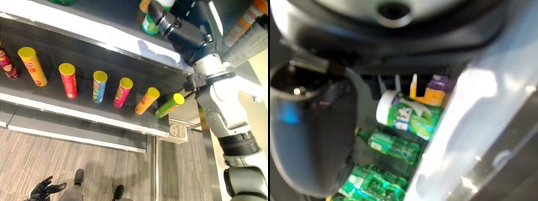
Question: What distance separates the surface at (534, 110) from the surface at (493, 148)?
Answer: 0.049 m

Question: What distance separates the surface at (450, 154) from the surface at (313, 23)?
Answer: 0.108 m

Question: What distance separates the surface at (498, 54) from the surface at (318, 112)?
Answer: 0.088 m

Question: Which is nearer to the camera, would you say: the surface at (493, 148) or the surface at (318, 112)?
Answer: The surface at (318, 112)

Question: For this image, is the camera closer to the surface at (534, 110) or not, when compared with the surface at (493, 7)? True or false?
Answer: False

Question: Determine whether the surface at (450, 154) is positioned at a distance of less than 0.05 m from the camera. True or false?
Answer: False

Question: Quick one: depth of the surface at (313, 23)?
Answer: 0.045 m

Question: Looking at this photo, what's the depth of the surface at (498, 54)?
Answer: 0.062 m

